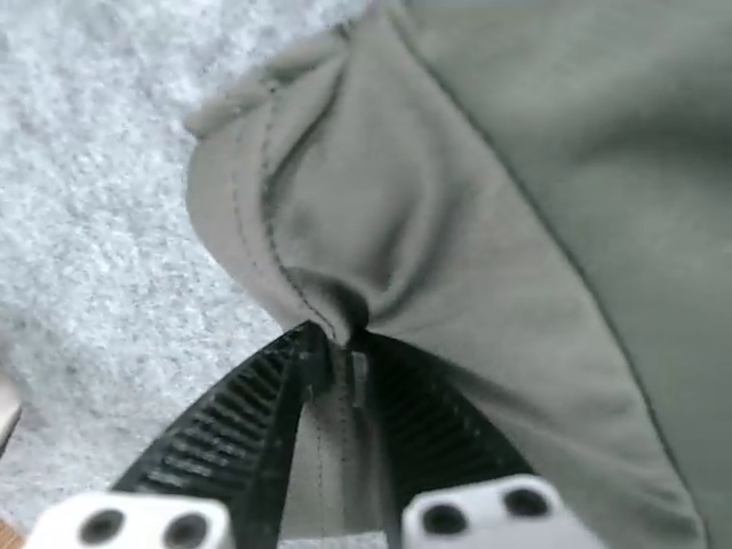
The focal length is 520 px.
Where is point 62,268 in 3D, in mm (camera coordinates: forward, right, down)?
(139, -79, 0)

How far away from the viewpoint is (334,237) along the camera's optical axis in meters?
0.11

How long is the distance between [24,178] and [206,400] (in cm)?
7.7

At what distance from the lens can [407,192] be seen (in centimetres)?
9.9

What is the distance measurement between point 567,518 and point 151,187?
102 mm

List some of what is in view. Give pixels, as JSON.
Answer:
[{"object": "olive shirt", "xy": [480, 184]}]

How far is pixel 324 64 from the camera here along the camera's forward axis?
0.302 feet

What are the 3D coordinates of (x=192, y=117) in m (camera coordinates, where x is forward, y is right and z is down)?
(0.104, -0.034, -0.030)

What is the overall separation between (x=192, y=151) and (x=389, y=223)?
44mm

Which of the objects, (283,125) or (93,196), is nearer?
(283,125)

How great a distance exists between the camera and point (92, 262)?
134mm

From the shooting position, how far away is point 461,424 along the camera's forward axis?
95 mm

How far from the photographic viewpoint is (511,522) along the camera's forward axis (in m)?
0.07

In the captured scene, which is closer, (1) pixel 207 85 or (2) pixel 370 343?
(1) pixel 207 85

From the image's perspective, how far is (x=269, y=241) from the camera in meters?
0.11

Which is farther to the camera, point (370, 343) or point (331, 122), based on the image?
point (370, 343)

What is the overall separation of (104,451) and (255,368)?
0.10 metres

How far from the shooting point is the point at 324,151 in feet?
0.33
